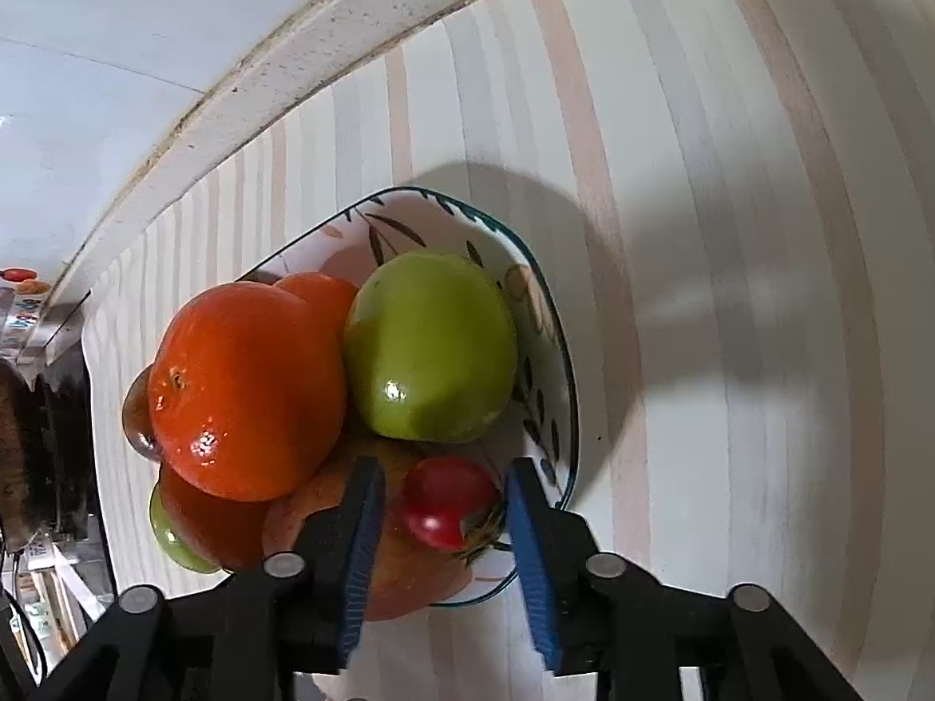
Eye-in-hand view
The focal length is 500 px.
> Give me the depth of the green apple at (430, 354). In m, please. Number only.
0.138
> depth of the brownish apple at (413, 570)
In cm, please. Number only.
13.7
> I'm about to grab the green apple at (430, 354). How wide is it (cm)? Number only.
5.2
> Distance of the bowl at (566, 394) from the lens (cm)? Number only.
14.1
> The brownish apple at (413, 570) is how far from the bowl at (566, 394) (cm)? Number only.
6.9
